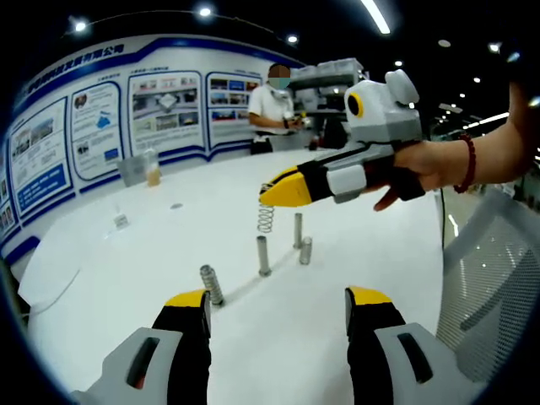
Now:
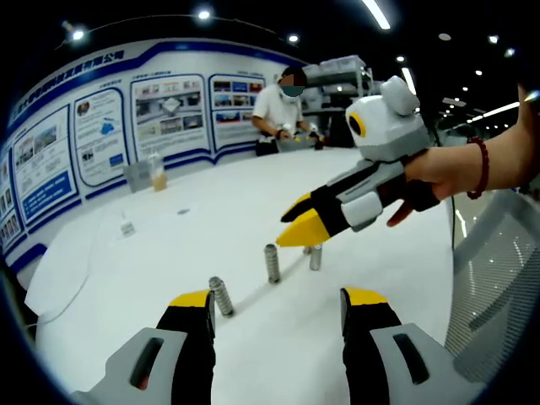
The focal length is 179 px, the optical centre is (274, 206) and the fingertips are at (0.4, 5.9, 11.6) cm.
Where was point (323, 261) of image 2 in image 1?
[313, 255]
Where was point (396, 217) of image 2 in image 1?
[383, 202]
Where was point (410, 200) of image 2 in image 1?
[396, 187]
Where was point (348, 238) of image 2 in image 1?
[338, 233]
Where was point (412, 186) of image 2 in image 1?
[399, 172]
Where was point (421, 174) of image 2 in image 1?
[409, 162]
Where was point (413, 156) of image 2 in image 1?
[404, 143]
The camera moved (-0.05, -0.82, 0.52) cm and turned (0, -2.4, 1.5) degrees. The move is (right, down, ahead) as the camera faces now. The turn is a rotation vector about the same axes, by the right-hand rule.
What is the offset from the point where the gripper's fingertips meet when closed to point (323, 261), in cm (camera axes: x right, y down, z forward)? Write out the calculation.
In image 1: (313, 255)
Lens distortion: small
Without the rotation = (313, 255) rotated by (0, 2.4, -1.5) degrees = (322, 254)
Shift in y = 254 - 261 = -7 px, too small to triangulate
Depth by eye: about 25.0 cm
Right of the camera: about 7.3 cm
Down from the camera: about 8.1 cm
Offset = (right, down, depth) - fingertips = (7.3, 8.1, 25.0) - (0.4, 5.9, 11.6) = (6.9, 2.2, 13.4) cm
Would the fingertips close on that exact spot? no
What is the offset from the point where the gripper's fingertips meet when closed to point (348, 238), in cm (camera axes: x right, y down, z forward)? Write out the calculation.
In image 1: (338, 233)
Lens distortion: small
Without the rotation = (338, 233) rotated by (0, 2.4, -1.5) degrees = (347, 232)
Shift in y = 232 - 238 = -6 px, too small to triangulate
Depth by eye: about 29.5 cm
Right of the camera: about 13.1 cm
Down from the camera: about 5.6 cm
Offset = (right, down, depth) - fingertips = (13.1, 5.6, 29.5) - (0.4, 5.9, 11.6) = (12.7, -0.3, 17.9) cm
Would the fingertips close on that exact spot? no
